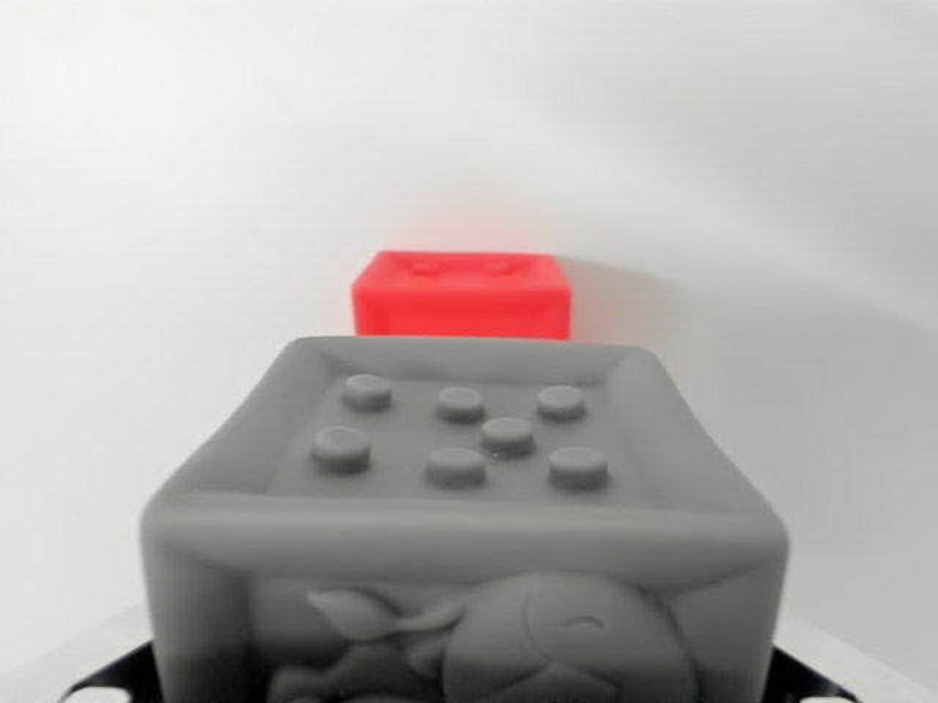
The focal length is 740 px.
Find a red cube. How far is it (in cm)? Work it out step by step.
Pixel: (434, 293)
Endpoints: (352, 292), (569, 297)
Size in the image = sqrt((569 - 352)^2 + (297 - 292)^2) = 217 px
True size ≈ 5.3 cm
Distance from the camera = focal length * true size / size in the image = 740 * 5.3 / 217 = 18.1 cm
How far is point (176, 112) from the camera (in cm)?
21.8
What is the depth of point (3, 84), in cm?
21.5
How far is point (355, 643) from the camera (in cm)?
7.1
